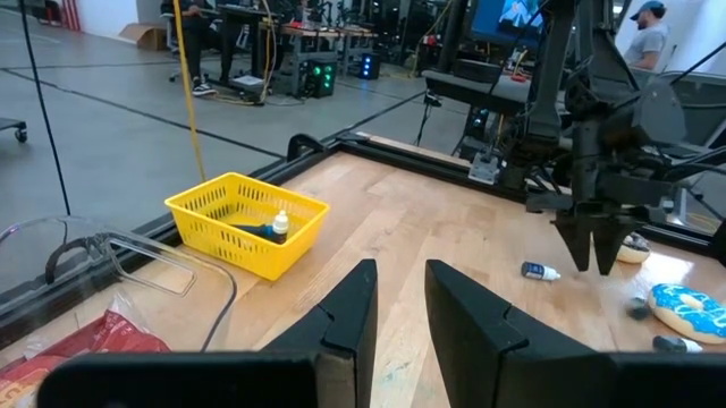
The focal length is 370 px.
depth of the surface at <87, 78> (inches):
154.6
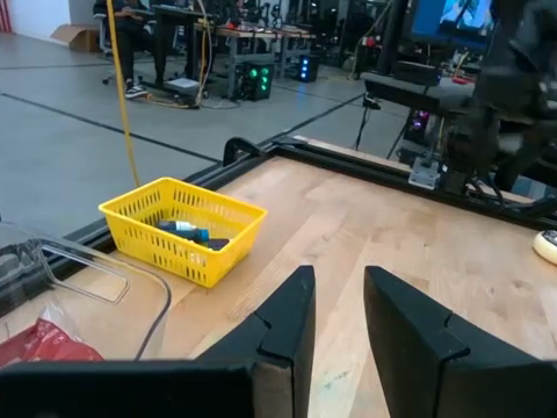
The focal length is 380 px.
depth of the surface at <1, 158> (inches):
97.8
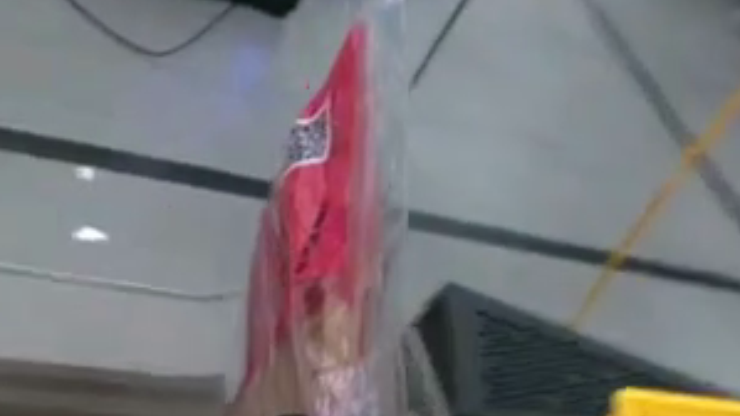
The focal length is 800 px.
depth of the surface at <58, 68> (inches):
71.2
